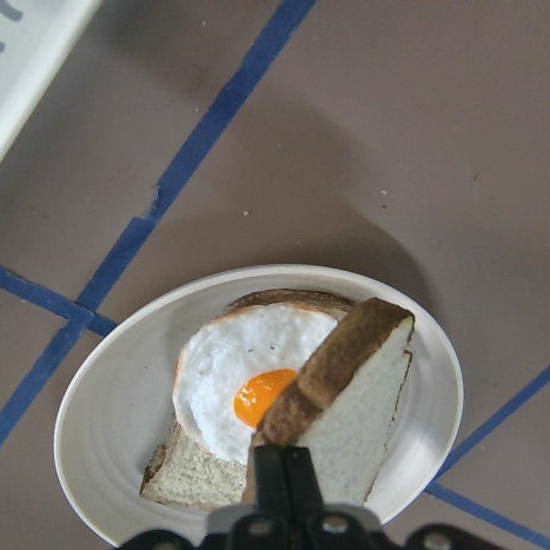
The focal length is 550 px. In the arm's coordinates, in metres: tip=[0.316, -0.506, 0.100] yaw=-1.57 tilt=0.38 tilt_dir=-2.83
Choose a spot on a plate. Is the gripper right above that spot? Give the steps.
Plate: pixel (116, 409)
Going straight down, the gripper lands at: (244, 332)
Gap right in the picture ≈ -0.060 m
Gap up in the picture ≈ -0.047 m
Picture right, in the arm's axes = (cos(yaw), sin(yaw)) = (cos(-1.57), sin(-1.57)) = (0.001, -1.000)
Picture up, in the arm's axes = (-sin(yaw), cos(yaw)) = (1.000, 0.001)
Move = gap right × picture right + gap up × picture up = -0.060 × (0.001, -1.000) + (-0.047) × (1.000, 0.001) = (-0.047, 0.060) m
Goal = tip + move = (0.316, -0.506) + (-0.047, 0.060) = (0.269, -0.446) m
Distance to move = √((-0.047)² + 0.060²) = 0.076 m
Lined up (within 0.02 m)? 0.076 ≥ 0.02, so no
